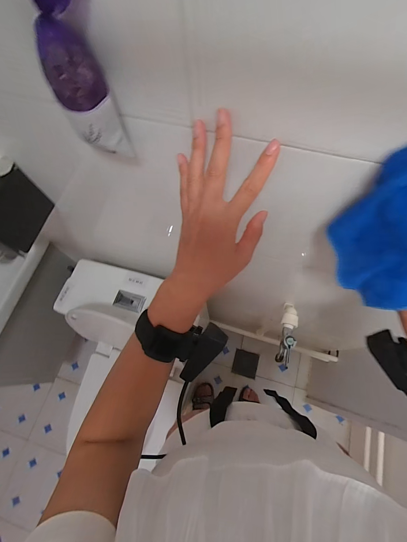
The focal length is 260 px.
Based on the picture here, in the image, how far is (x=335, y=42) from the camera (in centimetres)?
19.3

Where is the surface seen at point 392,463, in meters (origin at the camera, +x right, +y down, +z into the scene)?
(0.635, 0.650, 0.865)

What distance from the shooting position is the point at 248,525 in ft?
0.607

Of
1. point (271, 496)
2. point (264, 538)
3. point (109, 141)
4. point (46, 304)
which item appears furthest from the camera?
point (46, 304)

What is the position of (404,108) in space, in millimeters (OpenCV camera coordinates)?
(155, -126, 199)

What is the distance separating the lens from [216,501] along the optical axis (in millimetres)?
196

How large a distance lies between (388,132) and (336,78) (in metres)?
0.062

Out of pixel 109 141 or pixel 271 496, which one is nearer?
pixel 271 496

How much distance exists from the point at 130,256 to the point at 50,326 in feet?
1.645

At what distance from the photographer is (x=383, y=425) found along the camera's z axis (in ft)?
2.285

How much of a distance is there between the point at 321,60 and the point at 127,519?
0.380 meters

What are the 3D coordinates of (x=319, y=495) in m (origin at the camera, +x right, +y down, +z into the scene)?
(0.090, 0.175, 0.200)

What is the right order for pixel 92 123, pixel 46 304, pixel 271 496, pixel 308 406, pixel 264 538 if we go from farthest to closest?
pixel 308 406
pixel 46 304
pixel 92 123
pixel 271 496
pixel 264 538

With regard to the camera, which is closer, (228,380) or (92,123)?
(92,123)

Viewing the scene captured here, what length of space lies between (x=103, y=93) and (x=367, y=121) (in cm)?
22.6

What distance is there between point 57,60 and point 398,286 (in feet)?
1.154

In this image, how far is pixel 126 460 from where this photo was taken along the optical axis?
28.5 cm

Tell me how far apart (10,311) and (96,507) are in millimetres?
706

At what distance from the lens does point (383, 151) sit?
22.4 cm

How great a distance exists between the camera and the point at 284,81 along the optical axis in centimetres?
21.8

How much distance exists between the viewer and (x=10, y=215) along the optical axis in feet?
1.628

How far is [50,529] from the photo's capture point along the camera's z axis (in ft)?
0.658

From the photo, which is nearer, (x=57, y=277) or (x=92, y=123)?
(x=92, y=123)
